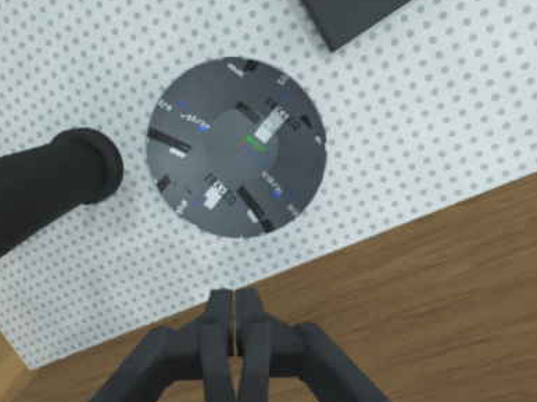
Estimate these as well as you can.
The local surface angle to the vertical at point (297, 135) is 46 degrees.
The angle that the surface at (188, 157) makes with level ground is 43 degrees.
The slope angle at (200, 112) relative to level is 42 degrees.
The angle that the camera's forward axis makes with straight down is 19 degrees.
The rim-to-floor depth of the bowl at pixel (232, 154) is 4.9 cm.
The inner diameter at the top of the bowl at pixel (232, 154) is 17.2 cm.
